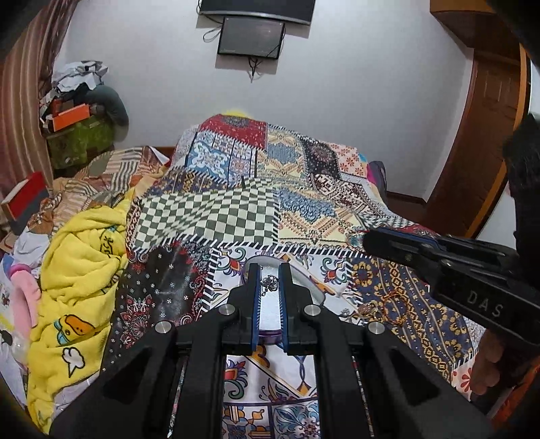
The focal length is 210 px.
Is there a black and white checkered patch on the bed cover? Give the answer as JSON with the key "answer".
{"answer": "yes"}
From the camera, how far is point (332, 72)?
Looking through the camera, point (332, 72) is about 45.7 inches away.
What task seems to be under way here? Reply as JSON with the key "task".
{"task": "reaching toward a round white object with a gripper, perhaps to pick it up"}
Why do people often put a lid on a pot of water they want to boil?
To trap heat so it boils faster
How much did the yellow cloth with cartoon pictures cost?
The photo doesn't show what the yellow cloth cost.
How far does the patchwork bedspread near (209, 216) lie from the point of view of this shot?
Along the camera's viewing axis, the patchwork bedspread near (209, 216) is 11.8 inches out.
